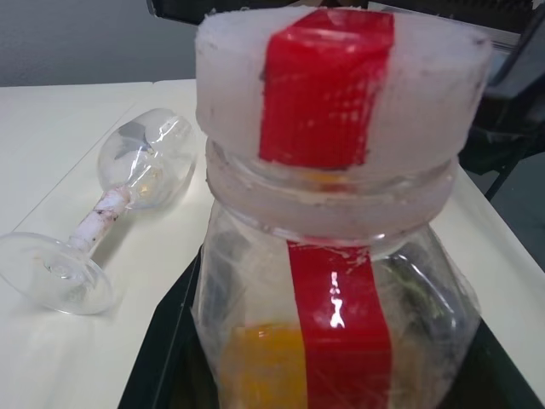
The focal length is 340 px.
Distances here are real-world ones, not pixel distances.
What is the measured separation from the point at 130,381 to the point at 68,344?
19.2 centimetres

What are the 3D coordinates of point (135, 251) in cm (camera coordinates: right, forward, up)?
(-11.0, 26.5, -3.6)

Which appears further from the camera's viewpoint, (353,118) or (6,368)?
(6,368)

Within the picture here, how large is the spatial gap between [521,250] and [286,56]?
0.839ft

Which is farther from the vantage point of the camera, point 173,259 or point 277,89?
point 173,259

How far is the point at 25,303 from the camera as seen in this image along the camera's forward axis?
0.233 meters

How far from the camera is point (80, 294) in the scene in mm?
222

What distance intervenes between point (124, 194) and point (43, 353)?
12.1 centimetres

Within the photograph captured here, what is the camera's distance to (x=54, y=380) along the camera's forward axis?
7.50 inches

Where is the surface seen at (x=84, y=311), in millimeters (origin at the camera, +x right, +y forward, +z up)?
(-126, 221, -70)

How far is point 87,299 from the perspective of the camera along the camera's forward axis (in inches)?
8.72

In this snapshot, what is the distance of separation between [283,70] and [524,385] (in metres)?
0.078

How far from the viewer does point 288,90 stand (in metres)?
0.080

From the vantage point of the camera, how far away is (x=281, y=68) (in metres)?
0.078

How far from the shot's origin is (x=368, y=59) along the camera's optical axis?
0.249 ft

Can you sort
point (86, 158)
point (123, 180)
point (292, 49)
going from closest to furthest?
point (292, 49)
point (123, 180)
point (86, 158)

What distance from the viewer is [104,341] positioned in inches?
8.19
